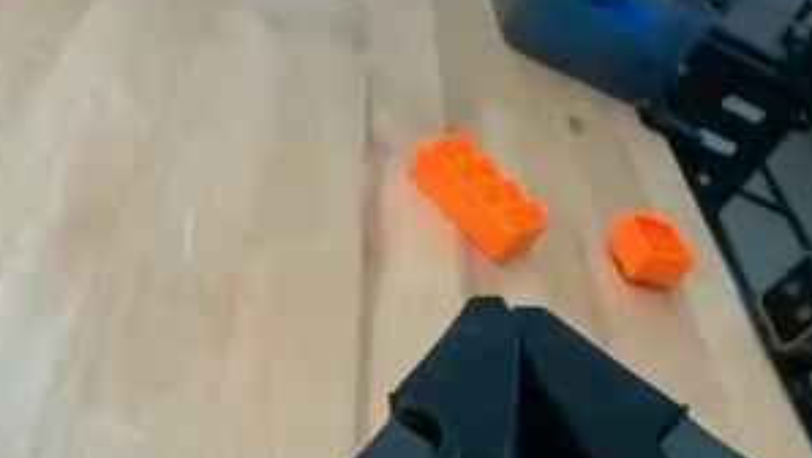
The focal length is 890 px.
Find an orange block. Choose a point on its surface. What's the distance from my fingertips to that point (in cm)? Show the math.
Where the fingertips would meet: at (506, 360), depth ≈ 11.0 cm
Orange block: at (480, 197), depth ≈ 41.6 cm
Ahead = object depth − fingertip depth = 41.6 − 11.0 = 30.6 cm
Right of the fingertips ≈ 1.6 cm
Down from the fingertips ≈ -2.3 cm
Total distance = √(ahead² + right² + down²) = √(30.6² + 1.6² + (-2.3)²) = 30.7 cm
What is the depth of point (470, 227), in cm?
41.7
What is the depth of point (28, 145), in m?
0.321
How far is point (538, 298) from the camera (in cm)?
40.5
